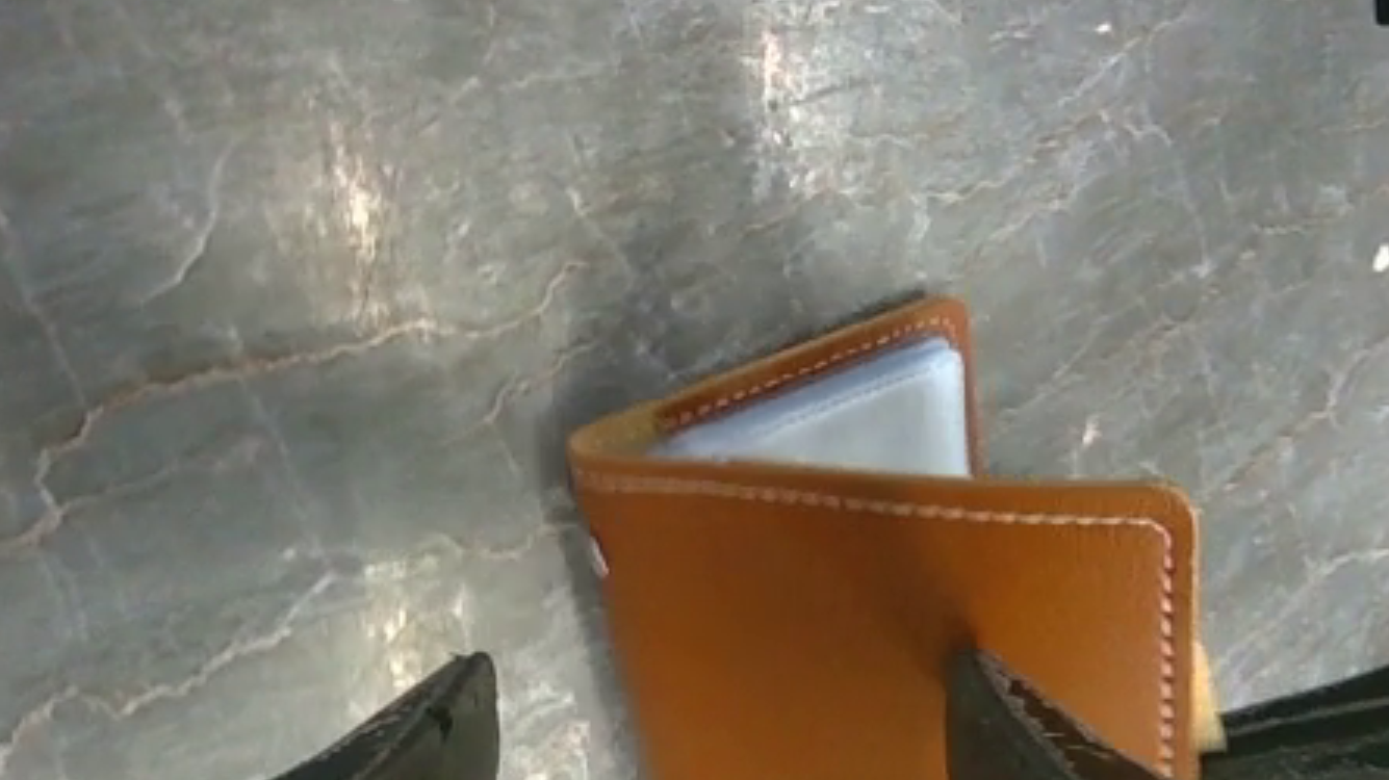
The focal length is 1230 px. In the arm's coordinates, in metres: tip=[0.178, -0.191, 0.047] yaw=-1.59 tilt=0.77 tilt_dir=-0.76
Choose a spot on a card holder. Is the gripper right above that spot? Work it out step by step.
Card holder: pixel (794, 563)
Going straight down, the gripper lands at: (569, 589)
Offset right in the image ≈ 0.015 m
Offset up in the image ≈ 0.011 m
Image right, in the arm's axes = (cos(yaw), sin(yaw)) = (cos(-1.59), sin(-1.59)) = (-0.019, -1.000)
Image up, in the arm's axes = (-sin(yaw), cos(yaw)) = (1.000, -0.019)
Move = offset right × image right + offset up × image up = 0.015 × (-0.019, -1.000) + 0.011 × (1.000, -0.019) = (0.011, -0.015) m
Target = tip + move = (0.178, -0.191) + (0.011, -0.015) = (0.189, -0.206) m
Length of the move = √(0.011² + (-0.015)²) = 0.019 m
Lined up (within 0.02 m)? 0.019 < 0.02, so yes
